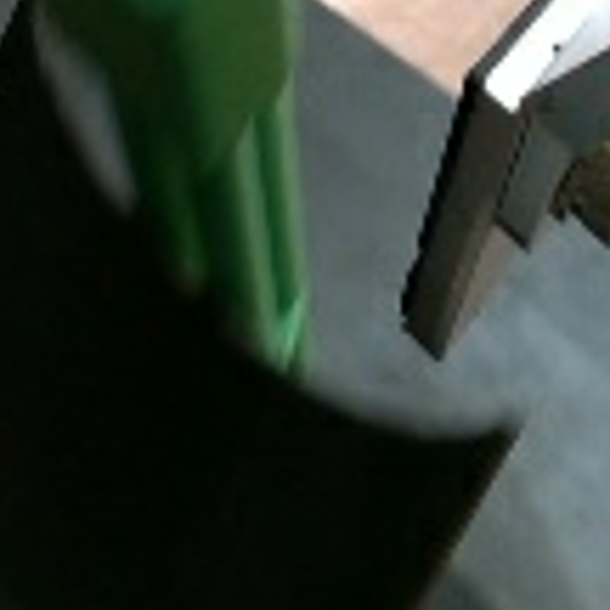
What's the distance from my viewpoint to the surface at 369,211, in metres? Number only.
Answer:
0.461
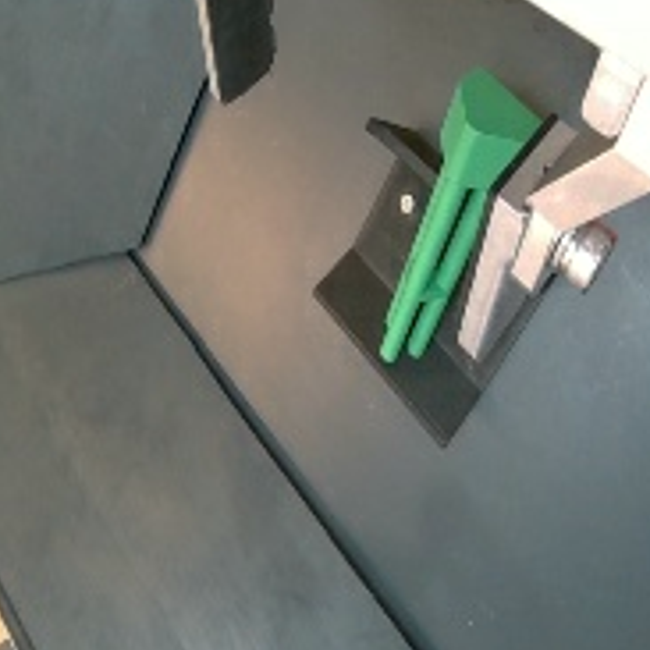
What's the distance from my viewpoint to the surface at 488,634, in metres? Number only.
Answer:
0.397
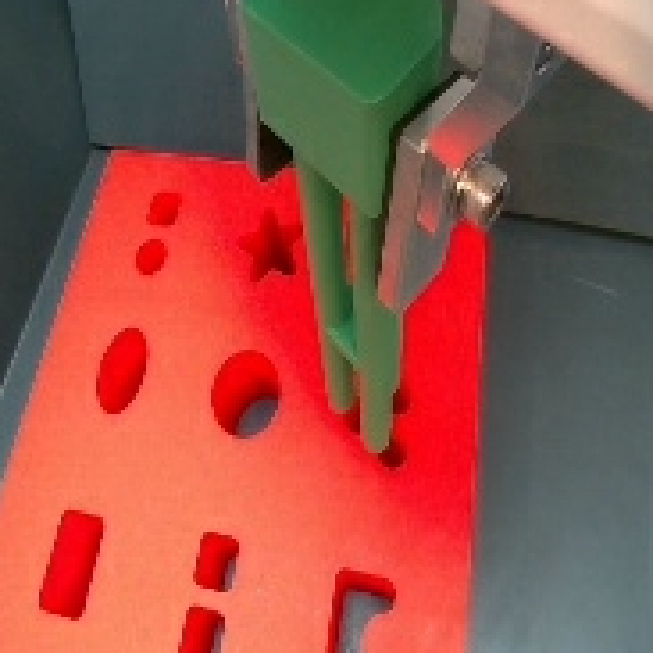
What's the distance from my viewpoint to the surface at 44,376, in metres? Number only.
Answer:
0.294
